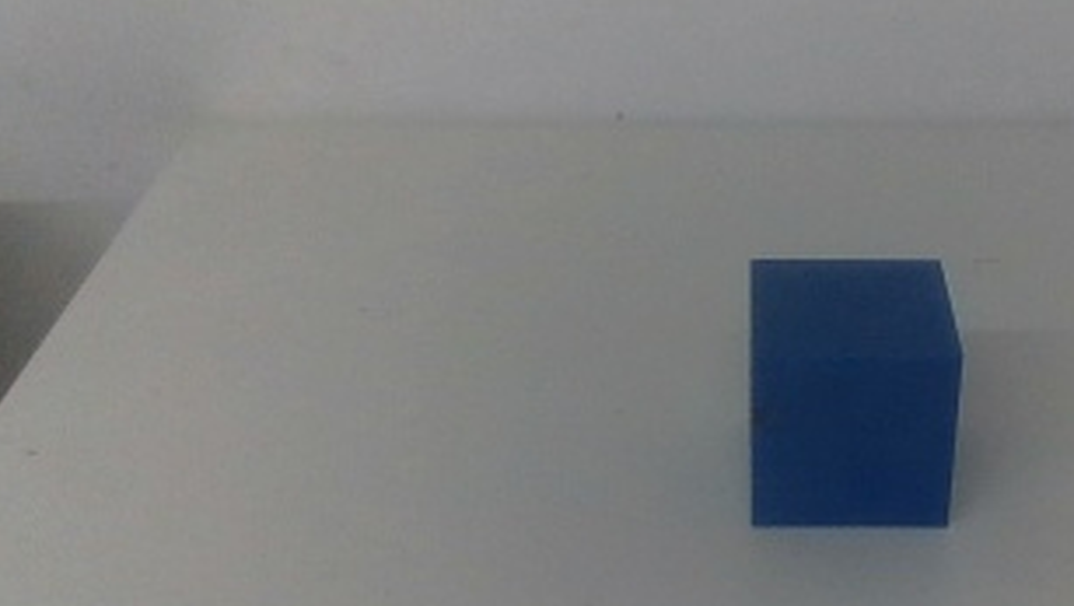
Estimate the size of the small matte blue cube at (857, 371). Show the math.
Actual size ≈ 6.6 cm
Endpoints: (857, 260), (857, 523)
Size in pixels = 523 - 260 = 263 px
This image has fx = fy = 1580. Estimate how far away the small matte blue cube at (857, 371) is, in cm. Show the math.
Depth = focal length · actual size / size in pixels = 1580 · 6.6 / 263 = 39.7 cm
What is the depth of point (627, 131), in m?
0.623
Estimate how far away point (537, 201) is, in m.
0.565
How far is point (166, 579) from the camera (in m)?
0.382
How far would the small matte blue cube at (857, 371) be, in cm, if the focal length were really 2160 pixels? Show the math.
Depth = focal length · actual size / size in pixels = 2160 · 6.6 / 263 = 54.2 cm
